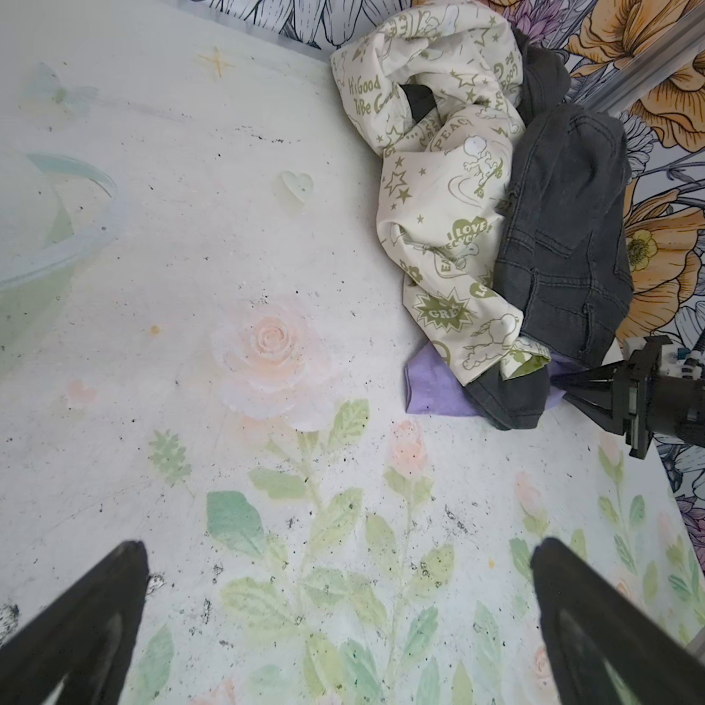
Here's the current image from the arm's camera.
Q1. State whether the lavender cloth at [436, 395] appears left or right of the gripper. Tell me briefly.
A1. Looks like right.

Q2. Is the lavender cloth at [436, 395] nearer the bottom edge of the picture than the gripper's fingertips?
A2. No.

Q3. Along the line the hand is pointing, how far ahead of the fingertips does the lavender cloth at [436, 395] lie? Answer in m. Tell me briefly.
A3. Around 0.258 m forward.

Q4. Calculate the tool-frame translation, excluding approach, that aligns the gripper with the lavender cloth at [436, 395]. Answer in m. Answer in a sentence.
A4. It's 0.095 m right and 0.128 m down in the gripper's frame.

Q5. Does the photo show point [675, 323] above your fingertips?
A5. Yes.

